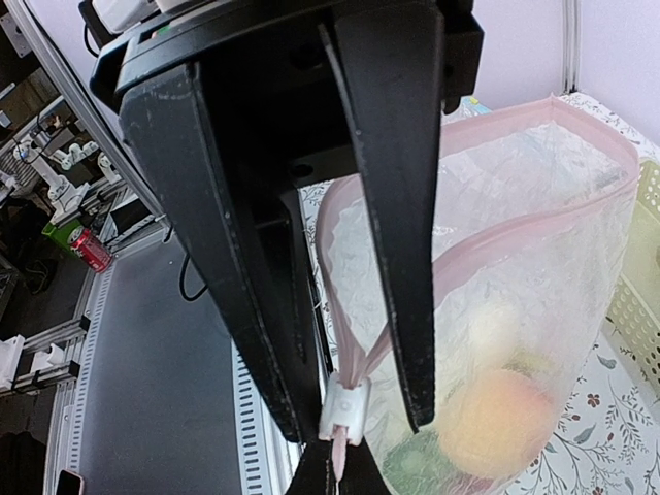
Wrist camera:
Let me know the depth of the point at (x=123, y=159). -> 61.8 centimetres.
The point at (x=62, y=359) is how far from the camera? -> 58.9 centimetres.
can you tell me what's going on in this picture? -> a black gripper is at the white toggle on the drawstring of a see-through pink-edged bag with round things inside, with a workshop-like area in the background.
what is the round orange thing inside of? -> it's inside the see-through bag with the pink edge.
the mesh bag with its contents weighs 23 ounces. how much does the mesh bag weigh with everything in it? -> 23 ounces
The point at (x=283, y=368) and the point at (x=44, y=130): how much farther off is the second one? -> 55.8 centimetres.
Which is nearer to us in this shot, the white slider at (x=342, y=407) or the point at (x=52, y=69)? -> The white slider at (x=342, y=407).
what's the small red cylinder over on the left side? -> a soda can
